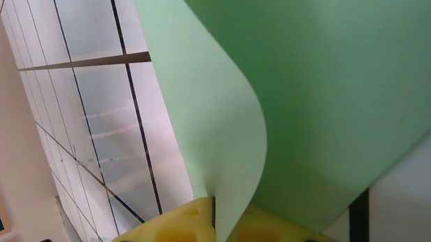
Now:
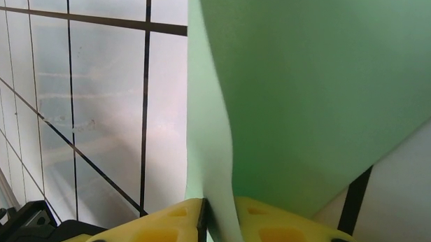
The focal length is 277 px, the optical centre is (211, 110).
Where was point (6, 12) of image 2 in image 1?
[34, 71]
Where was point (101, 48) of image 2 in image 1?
[100, 88]
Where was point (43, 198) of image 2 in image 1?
[98, 237]
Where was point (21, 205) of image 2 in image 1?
out of view
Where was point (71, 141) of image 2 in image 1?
[102, 182]
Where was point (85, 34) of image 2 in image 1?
[86, 78]
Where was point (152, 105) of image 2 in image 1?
[150, 137]
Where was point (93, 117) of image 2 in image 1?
[111, 157]
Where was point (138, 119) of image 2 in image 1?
[143, 153]
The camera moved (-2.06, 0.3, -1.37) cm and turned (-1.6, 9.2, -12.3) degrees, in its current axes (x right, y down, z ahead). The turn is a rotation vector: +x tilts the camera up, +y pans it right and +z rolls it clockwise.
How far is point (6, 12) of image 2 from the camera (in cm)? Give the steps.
Same point in image 1: (34, 71)
Lens distortion: small
With the camera's turn undone = (34, 71) rotated by (1.6, -9.2, 12.3) degrees = (-22, 11)
Parallax in x = -22 − 6 = -28 px
Pixels from centre = -22 − 211 = -233 px
Depth = (focal length × move right − pixels from centre × move ahead) / parallax = (277 × (-2.06) − (-233) × (-1.37)) / (-28) = (-570.62 − 319.21) / (-28) = -889.83 / (-28) = 31.8 cm
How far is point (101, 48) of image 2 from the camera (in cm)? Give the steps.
Same point in image 1: (100, 88)
Lens distortion: small
With the camera's turn undone = (100, 88) rotated by (1.6, -9.2, 12.3) degrees = (53, 48)
Parallax in x = 53 − 101 = -48 px
Pixels from centre = 53 − 211 = -158 px
Depth = (focal length × move right − pixels from centre × move ahead) / parallax = (277 × (-2.06) − (-158) × (-1.37)) / (-48) = (-570.62 − 216.46) / (-48) = -787.08 / (-48) = 16.4 cm
